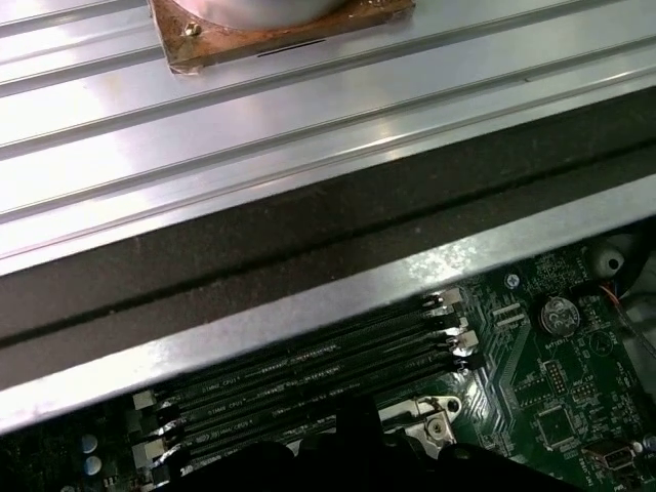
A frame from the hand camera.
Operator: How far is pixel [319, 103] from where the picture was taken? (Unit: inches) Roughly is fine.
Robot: about 10 inches
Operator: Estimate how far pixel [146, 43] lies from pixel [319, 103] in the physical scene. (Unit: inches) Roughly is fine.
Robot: about 4 inches
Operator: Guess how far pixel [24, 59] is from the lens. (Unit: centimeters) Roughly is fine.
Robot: about 24 centimeters
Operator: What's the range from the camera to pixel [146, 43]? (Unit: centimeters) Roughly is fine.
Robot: about 25 centimeters
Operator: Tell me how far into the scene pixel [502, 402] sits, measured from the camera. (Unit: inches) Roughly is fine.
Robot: about 8 inches
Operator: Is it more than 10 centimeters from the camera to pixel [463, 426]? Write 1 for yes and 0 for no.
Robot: 1
